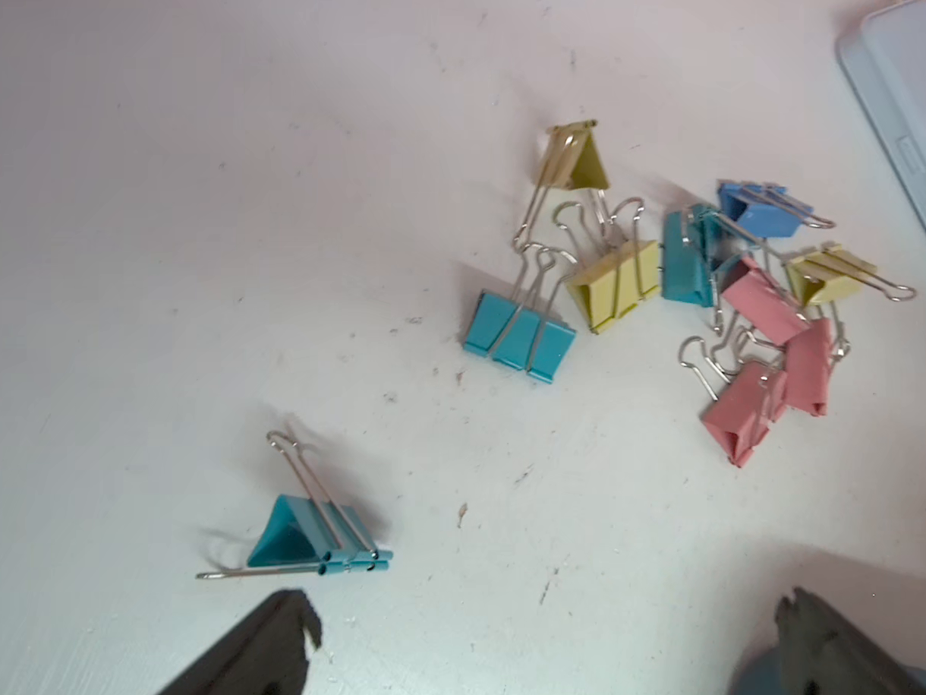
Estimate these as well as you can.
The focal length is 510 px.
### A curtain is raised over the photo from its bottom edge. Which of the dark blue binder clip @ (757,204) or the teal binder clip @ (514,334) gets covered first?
The teal binder clip.

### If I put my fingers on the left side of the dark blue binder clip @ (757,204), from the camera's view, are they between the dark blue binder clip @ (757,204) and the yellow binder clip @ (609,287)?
Yes.

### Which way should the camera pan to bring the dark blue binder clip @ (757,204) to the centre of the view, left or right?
Right.

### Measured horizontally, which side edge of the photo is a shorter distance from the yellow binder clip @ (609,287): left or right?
Right.

